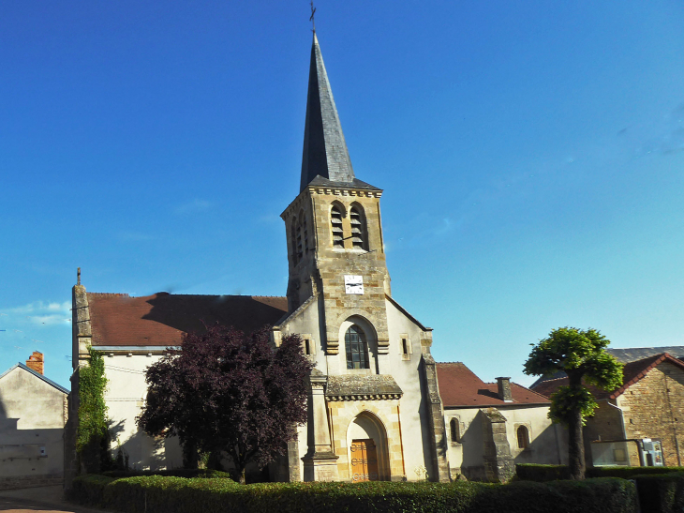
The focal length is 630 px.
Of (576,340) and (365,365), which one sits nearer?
(576,340)

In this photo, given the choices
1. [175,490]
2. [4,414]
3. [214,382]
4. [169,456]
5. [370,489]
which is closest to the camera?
[370,489]

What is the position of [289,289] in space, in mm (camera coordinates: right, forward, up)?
(-2607, 31469, -1644)

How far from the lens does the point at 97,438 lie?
25.3 metres

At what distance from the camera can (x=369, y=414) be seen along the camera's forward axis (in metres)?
26.7

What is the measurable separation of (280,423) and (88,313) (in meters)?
11.5

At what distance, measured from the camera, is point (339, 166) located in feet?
103

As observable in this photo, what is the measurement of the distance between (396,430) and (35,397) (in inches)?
838

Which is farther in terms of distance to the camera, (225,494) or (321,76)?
(321,76)

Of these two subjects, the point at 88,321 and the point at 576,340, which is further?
the point at 88,321

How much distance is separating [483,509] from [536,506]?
53.6 inches

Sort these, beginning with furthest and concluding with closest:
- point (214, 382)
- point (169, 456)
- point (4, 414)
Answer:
point (4, 414) > point (169, 456) > point (214, 382)

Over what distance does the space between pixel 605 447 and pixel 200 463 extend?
17.9 metres

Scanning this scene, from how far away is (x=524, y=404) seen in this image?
32.5m

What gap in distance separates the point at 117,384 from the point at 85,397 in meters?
1.43

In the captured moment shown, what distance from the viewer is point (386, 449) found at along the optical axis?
2662cm

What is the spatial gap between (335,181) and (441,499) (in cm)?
1957

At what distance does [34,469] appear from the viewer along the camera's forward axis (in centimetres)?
3378

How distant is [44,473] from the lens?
3403 centimetres

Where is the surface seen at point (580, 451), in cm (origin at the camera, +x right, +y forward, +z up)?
(792, 2086, -648)

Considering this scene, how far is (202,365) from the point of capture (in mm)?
22359

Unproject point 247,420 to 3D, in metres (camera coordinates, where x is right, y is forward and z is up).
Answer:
(-3.24, 21.61, -5.64)

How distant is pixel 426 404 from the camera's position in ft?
90.5
